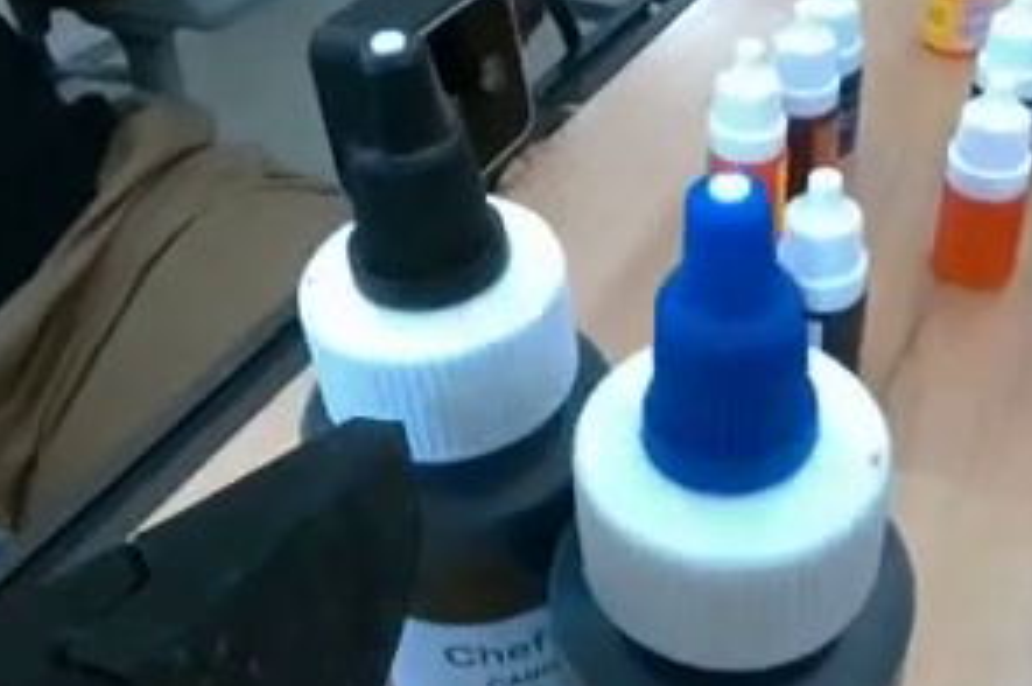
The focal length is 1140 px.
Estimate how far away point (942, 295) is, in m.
0.251
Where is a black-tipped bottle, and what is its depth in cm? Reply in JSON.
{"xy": [456, 355], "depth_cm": 10.6}
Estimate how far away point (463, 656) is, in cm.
12.6
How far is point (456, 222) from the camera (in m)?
0.106
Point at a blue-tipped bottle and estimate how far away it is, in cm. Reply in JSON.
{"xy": [736, 607], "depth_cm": 8.9}
